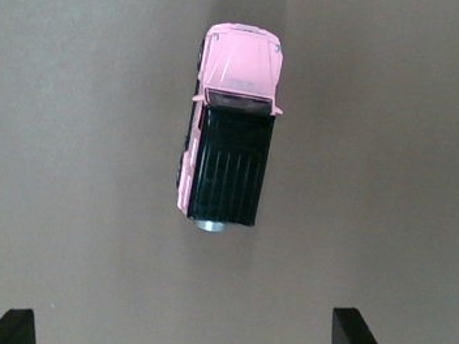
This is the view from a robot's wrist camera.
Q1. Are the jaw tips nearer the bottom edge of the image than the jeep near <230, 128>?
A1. Yes.

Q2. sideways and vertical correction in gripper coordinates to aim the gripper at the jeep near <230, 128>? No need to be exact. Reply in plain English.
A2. You'd move 18 mm to the right and 49 mm up.

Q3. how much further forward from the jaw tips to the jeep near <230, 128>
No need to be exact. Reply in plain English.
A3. Something like 140 mm.

